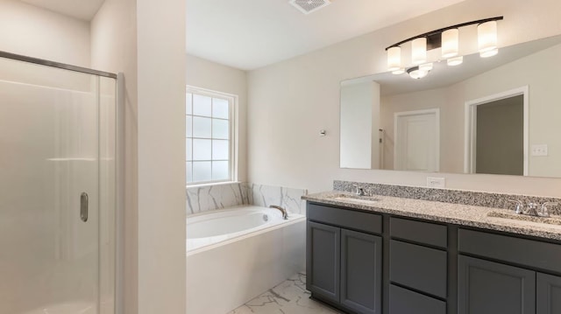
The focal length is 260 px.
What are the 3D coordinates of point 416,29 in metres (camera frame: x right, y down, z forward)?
(1.16, -1.09, 2.23)

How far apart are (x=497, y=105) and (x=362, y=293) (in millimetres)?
1710

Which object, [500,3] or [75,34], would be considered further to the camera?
[75,34]

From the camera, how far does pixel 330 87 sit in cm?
284

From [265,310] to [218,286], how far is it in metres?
0.45

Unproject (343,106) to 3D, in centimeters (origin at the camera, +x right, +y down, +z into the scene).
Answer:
(66, -53, 273)

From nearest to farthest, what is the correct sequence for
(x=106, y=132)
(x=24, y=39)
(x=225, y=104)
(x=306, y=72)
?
(x=106, y=132)
(x=24, y=39)
(x=306, y=72)
(x=225, y=104)

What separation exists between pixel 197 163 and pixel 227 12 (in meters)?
1.86

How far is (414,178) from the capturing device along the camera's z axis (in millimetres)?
2289

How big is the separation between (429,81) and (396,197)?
3.37 feet

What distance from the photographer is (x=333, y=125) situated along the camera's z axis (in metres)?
2.82

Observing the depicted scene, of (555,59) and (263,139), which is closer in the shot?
(555,59)

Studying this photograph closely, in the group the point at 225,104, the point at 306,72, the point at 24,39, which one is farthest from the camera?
the point at 225,104

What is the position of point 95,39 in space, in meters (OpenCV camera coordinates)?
(-1.52, -0.96, 2.14)

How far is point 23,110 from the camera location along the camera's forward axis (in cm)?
196

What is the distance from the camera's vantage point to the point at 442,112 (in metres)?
2.16

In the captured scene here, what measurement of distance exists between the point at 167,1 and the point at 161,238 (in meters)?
1.31

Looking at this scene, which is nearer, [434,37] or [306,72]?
[434,37]

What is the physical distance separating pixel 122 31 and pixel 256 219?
2.49m

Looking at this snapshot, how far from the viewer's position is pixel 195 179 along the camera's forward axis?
131 inches

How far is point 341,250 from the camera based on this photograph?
2086mm

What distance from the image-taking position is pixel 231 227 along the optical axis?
10.8 feet

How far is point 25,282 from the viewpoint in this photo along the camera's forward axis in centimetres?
192
